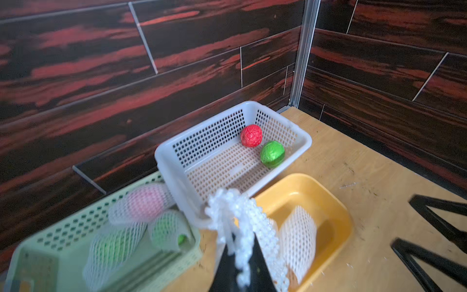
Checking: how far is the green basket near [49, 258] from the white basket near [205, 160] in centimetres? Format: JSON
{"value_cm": 37.9}
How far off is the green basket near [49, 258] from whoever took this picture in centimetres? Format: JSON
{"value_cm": 33.9}
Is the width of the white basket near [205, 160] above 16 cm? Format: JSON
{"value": true}
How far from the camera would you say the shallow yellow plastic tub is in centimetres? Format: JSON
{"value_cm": 41.8}
